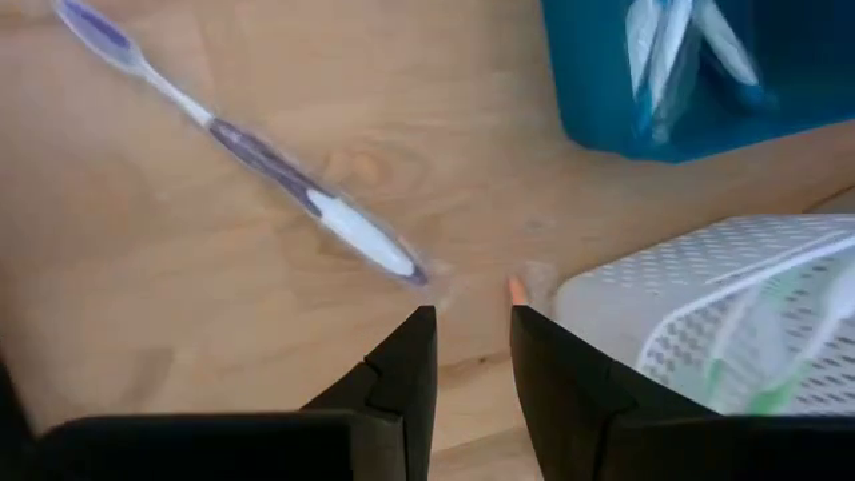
TCP aim correction toward the purple-and-white toothbrush at x=254, y=152	8.4 cm left, 3.0 cm up.
the purple-and-white toothbrush at x=254, y=152 offset from fingertips along pointing direction	8.5 cm.
